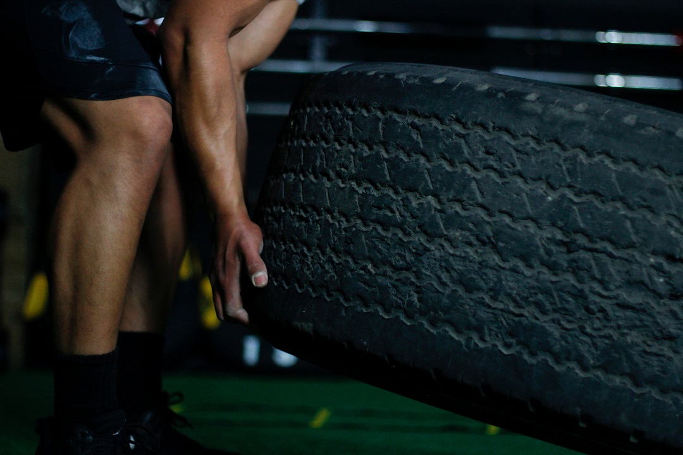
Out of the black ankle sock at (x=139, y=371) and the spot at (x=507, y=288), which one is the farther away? The black ankle sock at (x=139, y=371).
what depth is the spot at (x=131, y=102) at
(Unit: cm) About 124 cm.
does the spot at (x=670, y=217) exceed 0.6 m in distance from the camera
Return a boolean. True
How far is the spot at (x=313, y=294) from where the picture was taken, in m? About 1.13 m.
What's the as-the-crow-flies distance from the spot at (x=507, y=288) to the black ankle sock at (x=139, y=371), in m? About 0.60 m.
